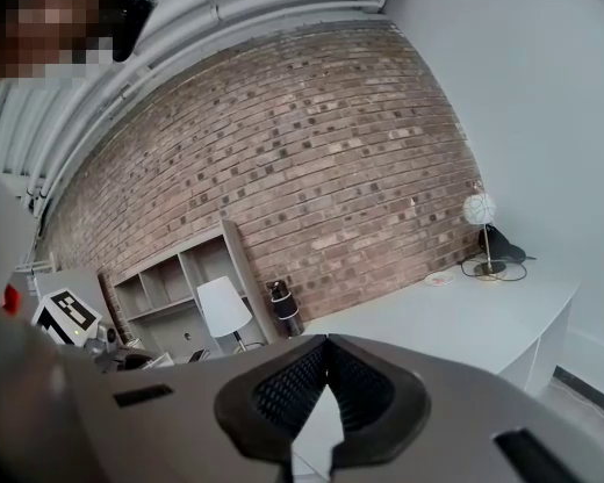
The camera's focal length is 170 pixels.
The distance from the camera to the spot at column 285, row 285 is 75.0 cm.
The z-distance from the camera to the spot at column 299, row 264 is 82.1 cm.
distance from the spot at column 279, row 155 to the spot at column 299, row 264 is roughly 53.0 cm
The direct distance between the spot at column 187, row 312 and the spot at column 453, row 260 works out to 149.0 cm.
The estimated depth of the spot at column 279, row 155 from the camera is 80.8 cm.
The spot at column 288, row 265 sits 82.6 cm from the camera.
